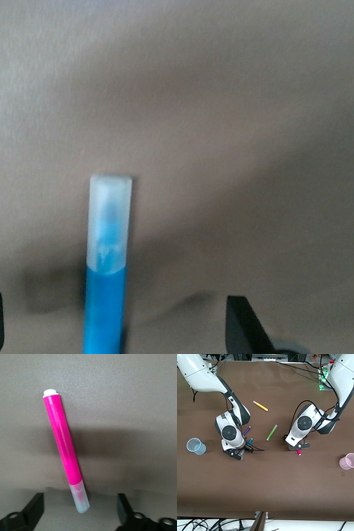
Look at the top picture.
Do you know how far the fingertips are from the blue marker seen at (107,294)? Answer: 16 mm.
